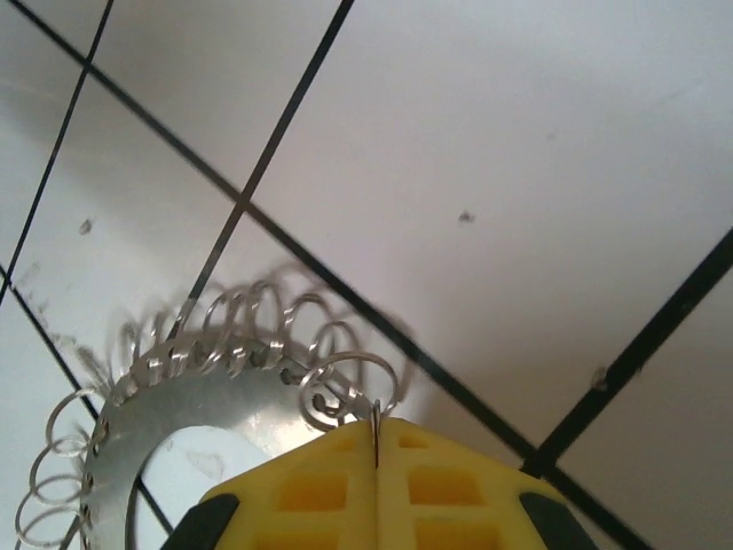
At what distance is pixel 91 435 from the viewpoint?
0.165 meters

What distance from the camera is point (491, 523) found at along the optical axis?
5.7 cm

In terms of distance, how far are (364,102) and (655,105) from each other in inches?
2.42

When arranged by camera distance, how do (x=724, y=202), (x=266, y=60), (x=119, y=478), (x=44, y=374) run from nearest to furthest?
(x=724, y=202), (x=266, y=60), (x=119, y=478), (x=44, y=374)

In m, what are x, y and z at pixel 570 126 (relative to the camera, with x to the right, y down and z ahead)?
(0.040, -0.030, 0.088)

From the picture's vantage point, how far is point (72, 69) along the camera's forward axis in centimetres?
17.5

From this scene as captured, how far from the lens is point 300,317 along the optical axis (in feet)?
0.389

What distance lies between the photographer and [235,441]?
0.424 ft

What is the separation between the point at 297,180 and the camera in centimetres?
12.0

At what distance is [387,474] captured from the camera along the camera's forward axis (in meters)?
0.068

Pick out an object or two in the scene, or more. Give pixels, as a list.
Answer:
- keyring (206, 401)

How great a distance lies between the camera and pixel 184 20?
143mm

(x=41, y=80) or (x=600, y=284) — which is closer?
(x=600, y=284)

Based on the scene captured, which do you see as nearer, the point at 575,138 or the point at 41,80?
the point at 575,138

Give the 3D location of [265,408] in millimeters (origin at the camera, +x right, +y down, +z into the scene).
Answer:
(-28, 35, 124)

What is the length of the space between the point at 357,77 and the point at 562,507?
99 mm

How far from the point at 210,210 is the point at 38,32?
0.132 m

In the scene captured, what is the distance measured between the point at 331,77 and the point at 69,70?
12.7 centimetres
